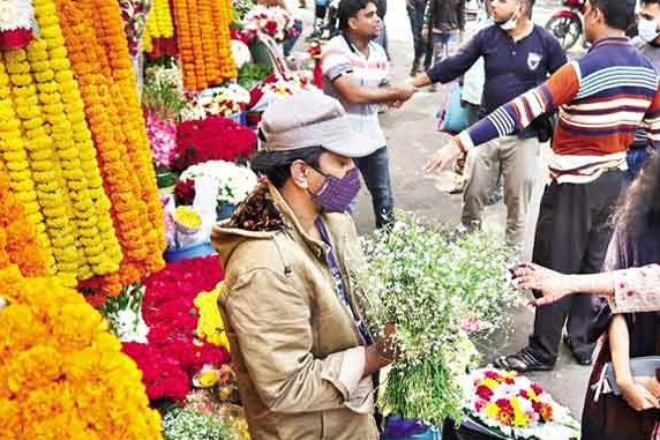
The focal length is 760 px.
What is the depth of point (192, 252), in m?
3.943
